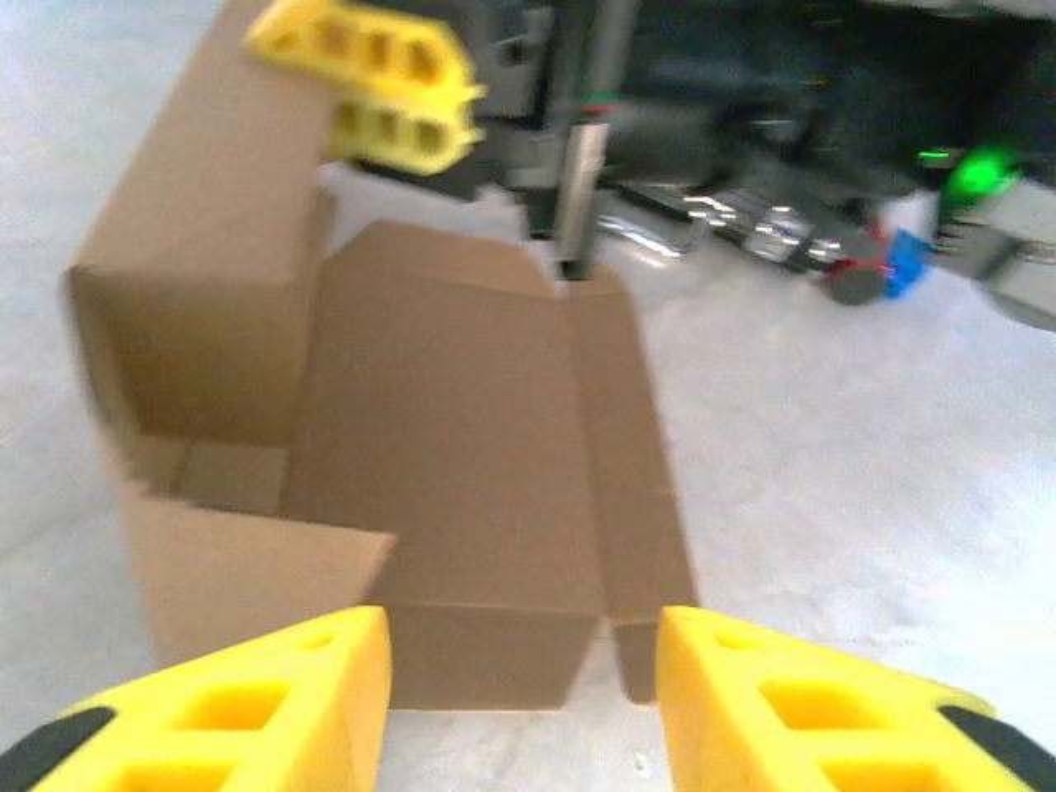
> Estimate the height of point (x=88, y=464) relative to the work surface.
It's 0.0 cm up.
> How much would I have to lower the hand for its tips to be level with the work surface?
I'd estimate 18.2 cm.
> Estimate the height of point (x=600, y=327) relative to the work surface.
Its height is 0.0 cm.
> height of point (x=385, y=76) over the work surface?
Its height is 17.8 cm.
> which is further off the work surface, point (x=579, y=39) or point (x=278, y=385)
It's point (x=579, y=39).
